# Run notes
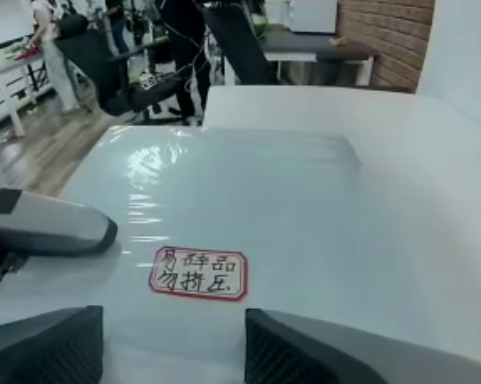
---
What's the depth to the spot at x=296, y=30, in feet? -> Relative to the camera, the spot at x=296, y=30 sits at a depth of 5.3 feet.
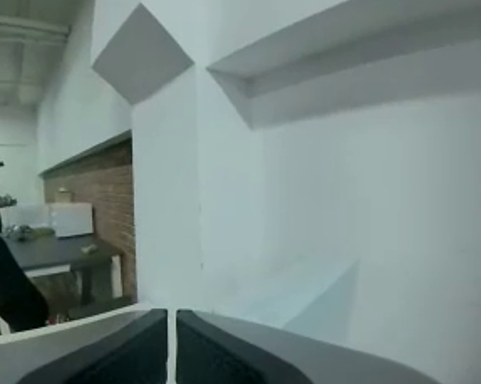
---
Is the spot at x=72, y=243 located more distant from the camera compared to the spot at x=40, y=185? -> no
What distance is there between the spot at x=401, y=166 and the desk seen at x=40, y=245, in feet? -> As the crow flies, the spot at x=401, y=166 to the desk seen at x=40, y=245 is 6.6 feet.
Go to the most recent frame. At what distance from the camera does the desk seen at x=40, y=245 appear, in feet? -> Along the camera's viewing axis, the desk seen at x=40, y=245 is 4.7 feet out.
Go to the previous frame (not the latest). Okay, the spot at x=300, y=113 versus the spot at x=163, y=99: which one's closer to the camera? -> Looking at the spot at x=300, y=113 and the spot at x=163, y=99, the camera sits closer to the spot at x=300, y=113.
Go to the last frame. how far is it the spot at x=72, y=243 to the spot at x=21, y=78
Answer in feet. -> The Euclidean distance from the spot at x=72, y=243 to the spot at x=21, y=78 measures 12.0 feet.
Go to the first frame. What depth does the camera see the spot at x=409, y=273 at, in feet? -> Judging by eye, the spot at x=409, y=273 is 0.5 feet from the camera.
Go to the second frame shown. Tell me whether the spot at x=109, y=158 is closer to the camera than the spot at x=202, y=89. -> no
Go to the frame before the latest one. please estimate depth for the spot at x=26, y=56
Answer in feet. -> The spot at x=26, y=56 sits 6.8 feet from the camera.
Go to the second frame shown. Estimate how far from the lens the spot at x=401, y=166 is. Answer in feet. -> The spot at x=401, y=166 appears at a camera distance of 1.6 feet.
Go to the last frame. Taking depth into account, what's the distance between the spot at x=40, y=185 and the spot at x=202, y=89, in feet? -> The estimated distance from the spot at x=202, y=89 to the spot at x=40, y=185 is 18.0 feet.
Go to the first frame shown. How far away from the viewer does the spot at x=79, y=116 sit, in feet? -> The scene depth at the spot at x=79, y=116 is 8.3 feet.
